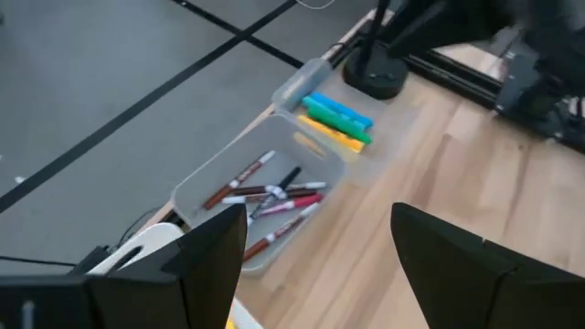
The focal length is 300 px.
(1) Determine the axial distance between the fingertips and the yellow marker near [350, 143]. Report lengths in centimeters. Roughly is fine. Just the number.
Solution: 38
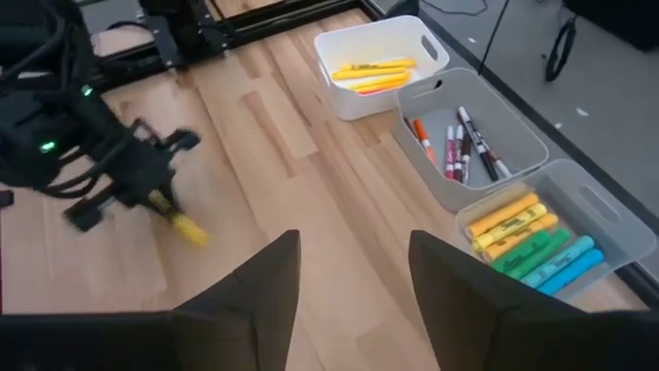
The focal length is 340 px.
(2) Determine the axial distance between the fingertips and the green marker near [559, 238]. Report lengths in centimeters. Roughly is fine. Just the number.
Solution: 29
